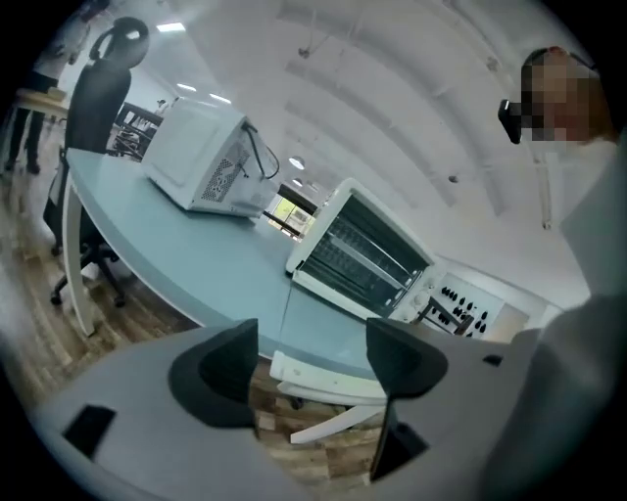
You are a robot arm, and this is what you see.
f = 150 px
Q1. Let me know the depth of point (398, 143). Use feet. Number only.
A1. 9.0

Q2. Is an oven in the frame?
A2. Yes

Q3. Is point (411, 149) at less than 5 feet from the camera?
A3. No

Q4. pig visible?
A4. No

